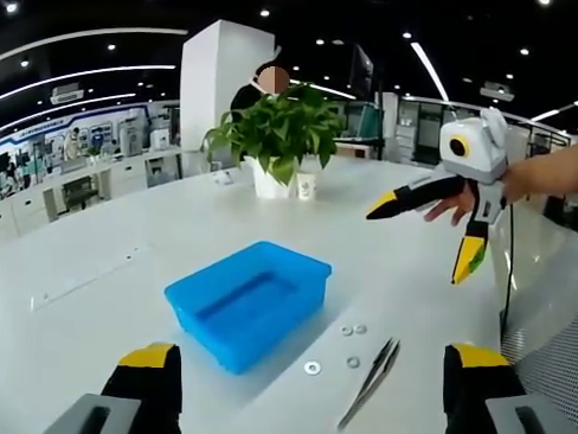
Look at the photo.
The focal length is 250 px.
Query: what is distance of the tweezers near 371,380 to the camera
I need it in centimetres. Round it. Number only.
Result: 19
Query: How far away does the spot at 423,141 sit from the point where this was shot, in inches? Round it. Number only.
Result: 195
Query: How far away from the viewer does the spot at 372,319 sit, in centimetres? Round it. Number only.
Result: 27
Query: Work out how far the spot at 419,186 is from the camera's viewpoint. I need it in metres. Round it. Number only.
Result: 0.27
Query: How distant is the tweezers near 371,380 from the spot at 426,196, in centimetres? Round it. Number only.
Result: 21
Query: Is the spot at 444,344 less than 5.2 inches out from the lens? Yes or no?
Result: No.
